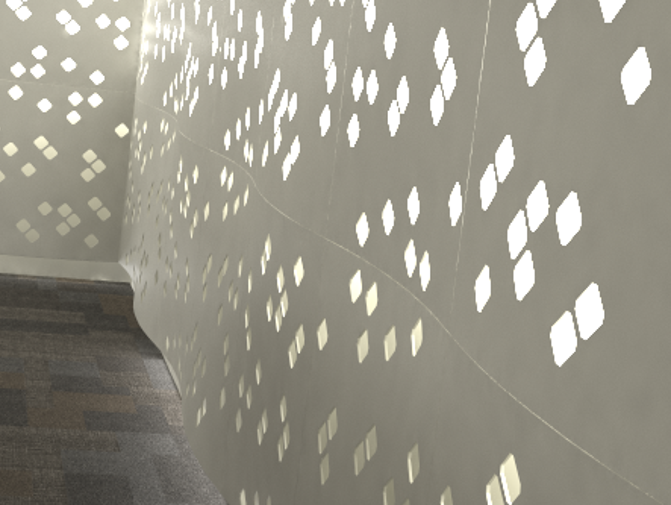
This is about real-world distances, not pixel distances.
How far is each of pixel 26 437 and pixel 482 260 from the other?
2114mm

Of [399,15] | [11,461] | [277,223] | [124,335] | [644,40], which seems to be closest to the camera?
[644,40]

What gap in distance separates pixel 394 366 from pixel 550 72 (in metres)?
0.59

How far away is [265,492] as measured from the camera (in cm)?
251

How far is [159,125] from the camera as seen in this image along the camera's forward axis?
171 inches

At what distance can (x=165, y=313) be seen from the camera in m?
3.85

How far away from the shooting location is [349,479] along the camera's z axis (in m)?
1.96

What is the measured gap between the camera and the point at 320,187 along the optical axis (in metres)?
2.20

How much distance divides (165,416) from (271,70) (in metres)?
1.33

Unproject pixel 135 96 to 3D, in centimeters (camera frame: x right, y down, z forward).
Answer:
(-73, -57, 483)

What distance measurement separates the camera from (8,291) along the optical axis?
485 cm

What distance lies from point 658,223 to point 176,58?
3.08 m

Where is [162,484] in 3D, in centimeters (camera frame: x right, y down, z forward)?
(-40, 54, 315)

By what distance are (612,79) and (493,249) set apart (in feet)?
0.94

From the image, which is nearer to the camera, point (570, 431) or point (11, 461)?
point (570, 431)

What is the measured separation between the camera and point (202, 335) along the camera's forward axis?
125 inches

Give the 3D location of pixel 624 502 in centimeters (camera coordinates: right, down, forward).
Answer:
(23, 20, 115)

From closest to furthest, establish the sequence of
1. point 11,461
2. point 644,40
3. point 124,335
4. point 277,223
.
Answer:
point 644,40, point 277,223, point 11,461, point 124,335

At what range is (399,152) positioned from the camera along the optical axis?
186 cm

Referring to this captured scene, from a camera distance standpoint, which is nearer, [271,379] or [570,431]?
[570,431]

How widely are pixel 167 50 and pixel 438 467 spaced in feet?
9.45

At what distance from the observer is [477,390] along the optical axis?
1463 millimetres

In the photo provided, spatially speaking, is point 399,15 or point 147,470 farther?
point 147,470
